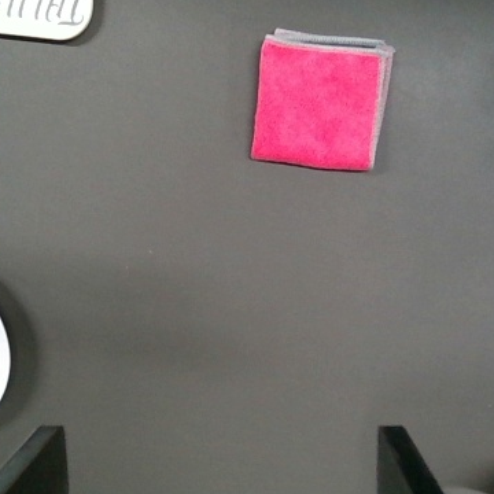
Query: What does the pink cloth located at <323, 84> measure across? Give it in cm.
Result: 12.1
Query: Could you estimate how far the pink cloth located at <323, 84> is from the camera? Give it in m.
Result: 0.505
